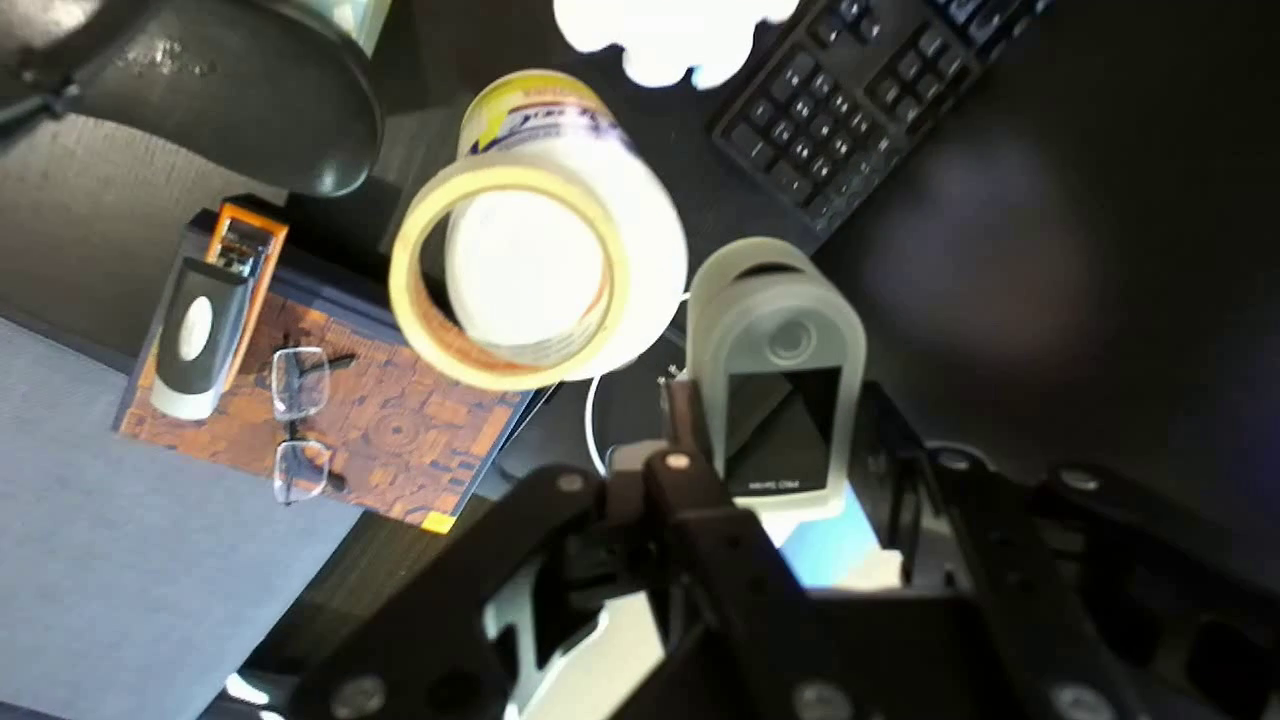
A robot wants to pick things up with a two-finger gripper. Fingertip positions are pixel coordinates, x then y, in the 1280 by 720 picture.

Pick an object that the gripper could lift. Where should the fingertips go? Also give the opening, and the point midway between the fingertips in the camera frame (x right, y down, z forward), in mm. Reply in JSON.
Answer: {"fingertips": [[144, 319], [257, 352]], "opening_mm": 57, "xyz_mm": [-246, -15, 410]}

